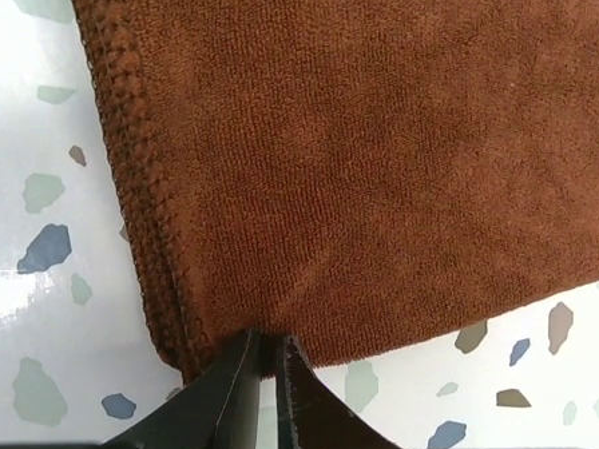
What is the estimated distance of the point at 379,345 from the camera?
0.156m

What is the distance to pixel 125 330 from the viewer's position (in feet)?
0.463

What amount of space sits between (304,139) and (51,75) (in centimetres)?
6.2

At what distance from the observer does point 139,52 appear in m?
0.122

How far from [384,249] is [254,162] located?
0.045m

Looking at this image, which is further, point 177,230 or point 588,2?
point 588,2

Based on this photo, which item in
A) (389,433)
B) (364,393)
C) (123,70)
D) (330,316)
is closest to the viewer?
(389,433)

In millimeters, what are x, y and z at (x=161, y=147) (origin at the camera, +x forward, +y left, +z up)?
(127, 33, 18)

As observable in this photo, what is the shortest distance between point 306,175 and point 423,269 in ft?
0.151

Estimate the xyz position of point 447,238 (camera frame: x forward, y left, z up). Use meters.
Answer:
(0.154, -0.044, -0.004)

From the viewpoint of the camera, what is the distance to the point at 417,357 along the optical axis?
6.90 inches

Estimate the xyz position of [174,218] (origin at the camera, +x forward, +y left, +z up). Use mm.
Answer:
(131, 31, 1)

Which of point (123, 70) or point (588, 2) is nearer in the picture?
point (123, 70)

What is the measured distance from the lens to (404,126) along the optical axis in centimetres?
14.3

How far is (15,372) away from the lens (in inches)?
5.26

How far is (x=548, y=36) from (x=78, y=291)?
0.485 ft

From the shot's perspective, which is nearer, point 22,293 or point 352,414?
point 352,414

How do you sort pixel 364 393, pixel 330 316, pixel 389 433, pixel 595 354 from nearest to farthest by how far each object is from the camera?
pixel 389 433
pixel 330 316
pixel 364 393
pixel 595 354

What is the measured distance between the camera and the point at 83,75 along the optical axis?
0.413 feet

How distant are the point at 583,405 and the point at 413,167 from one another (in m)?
0.137

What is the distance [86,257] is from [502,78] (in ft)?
0.405

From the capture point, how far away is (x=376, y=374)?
0.171 m

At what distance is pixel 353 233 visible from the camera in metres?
0.145
